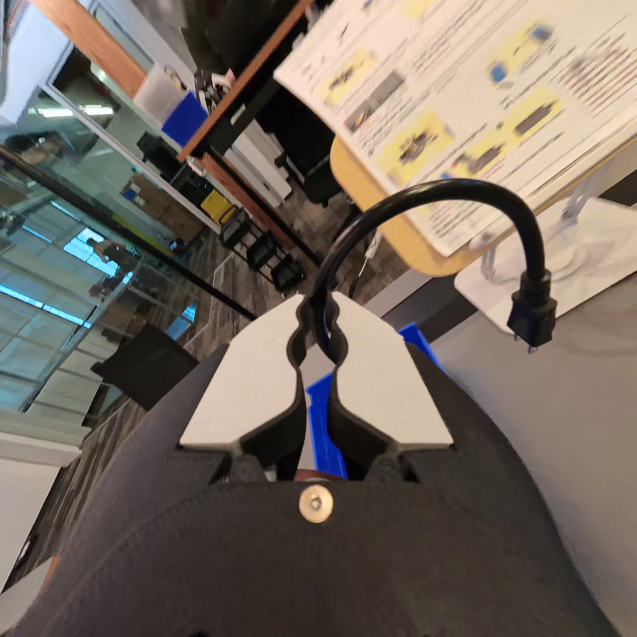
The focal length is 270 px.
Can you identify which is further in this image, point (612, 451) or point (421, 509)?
point (612, 451)

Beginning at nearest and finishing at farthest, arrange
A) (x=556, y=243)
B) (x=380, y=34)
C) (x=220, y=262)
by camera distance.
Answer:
1. (x=380, y=34)
2. (x=556, y=243)
3. (x=220, y=262)

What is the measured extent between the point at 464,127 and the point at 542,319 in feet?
0.900

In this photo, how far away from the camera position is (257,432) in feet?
0.212

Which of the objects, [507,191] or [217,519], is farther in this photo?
[507,191]

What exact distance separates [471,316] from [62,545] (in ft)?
14.001

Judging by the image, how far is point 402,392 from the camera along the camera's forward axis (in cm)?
7.5

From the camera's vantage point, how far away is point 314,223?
9.202ft

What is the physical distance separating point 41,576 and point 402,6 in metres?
1.890

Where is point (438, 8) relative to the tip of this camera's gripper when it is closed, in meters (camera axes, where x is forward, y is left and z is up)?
(0.165, -0.138, 0.346)

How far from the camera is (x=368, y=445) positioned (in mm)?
66

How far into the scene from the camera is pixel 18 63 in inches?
96.16

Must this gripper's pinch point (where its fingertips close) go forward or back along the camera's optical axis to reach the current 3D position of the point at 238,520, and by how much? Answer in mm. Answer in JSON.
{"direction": "back", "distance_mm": 96}

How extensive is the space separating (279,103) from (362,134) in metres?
1.752

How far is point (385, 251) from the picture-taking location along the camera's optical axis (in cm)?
184.4

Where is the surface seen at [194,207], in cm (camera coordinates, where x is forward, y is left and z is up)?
(355.0, 165.0, 147.8)

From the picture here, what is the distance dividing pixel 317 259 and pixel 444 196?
6.641 feet

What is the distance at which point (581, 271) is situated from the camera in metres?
0.373

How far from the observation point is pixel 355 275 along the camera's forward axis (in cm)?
190.2

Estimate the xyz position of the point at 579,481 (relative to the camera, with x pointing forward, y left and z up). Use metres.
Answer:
(0.280, -0.273, -0.171)

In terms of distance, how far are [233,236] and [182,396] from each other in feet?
6.710

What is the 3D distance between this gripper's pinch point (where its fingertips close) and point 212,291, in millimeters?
1660

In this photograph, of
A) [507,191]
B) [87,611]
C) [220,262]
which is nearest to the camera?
[87,611]

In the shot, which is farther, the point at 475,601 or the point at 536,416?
the point at 536,416

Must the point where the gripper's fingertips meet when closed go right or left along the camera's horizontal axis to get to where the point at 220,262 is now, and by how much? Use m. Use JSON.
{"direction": "left", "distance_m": 1.553}

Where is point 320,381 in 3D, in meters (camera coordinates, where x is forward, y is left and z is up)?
(0.444, -0.003, -0.105)

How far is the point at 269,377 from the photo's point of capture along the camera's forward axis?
0.261 ft
